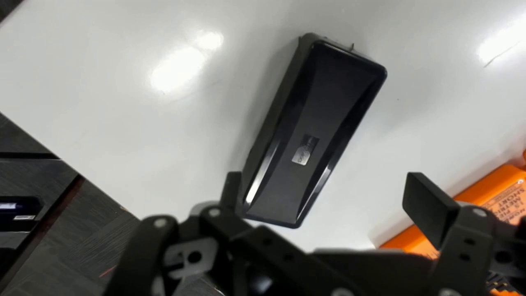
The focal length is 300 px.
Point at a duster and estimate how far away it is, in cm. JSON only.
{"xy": [314, 127], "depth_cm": 18.9}
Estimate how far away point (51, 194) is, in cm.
122.0
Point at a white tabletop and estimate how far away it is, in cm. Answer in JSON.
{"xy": [128, 136], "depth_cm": 19.9}
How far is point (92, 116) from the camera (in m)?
0.191
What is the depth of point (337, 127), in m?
0.191
